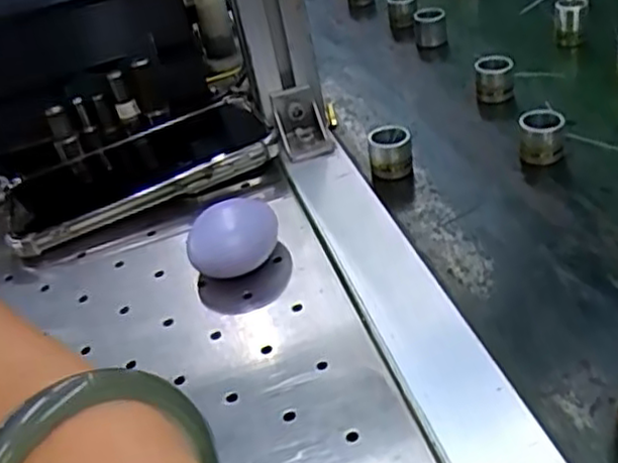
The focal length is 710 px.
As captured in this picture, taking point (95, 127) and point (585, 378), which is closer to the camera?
point (585, 378)

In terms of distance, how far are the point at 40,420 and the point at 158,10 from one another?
35.4 cm

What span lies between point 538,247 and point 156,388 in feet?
0.76

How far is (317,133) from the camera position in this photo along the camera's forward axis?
45.2cm

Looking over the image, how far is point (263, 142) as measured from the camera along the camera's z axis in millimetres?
426

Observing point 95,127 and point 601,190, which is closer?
point 601,190

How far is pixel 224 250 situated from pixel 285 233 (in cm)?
4.4

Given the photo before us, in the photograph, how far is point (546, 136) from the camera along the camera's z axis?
39.6cm

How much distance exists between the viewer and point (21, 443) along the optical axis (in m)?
0.16

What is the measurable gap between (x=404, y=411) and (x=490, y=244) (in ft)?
0.39

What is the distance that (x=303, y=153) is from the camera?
17.48 inches

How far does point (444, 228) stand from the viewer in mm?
372

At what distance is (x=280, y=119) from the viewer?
1.493ft

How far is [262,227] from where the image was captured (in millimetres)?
362

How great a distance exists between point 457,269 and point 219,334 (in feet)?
0.39

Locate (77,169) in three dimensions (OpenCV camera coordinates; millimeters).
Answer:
(-158, -42, 492)

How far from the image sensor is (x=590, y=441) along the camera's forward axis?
0.26 metres

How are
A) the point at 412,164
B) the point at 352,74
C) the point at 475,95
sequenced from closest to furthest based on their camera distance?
the point at 412,164, the point at 475,95, the point at 352,74

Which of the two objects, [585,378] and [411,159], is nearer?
[585,378]

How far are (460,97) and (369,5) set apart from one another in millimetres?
184

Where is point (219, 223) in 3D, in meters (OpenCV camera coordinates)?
(-0.045, -0.004, 0.365)

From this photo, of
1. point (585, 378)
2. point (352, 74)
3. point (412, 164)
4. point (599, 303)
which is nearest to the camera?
point (585, 378)

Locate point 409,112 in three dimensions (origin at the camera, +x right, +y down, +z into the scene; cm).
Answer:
(6.9, -8.2, 48.5)
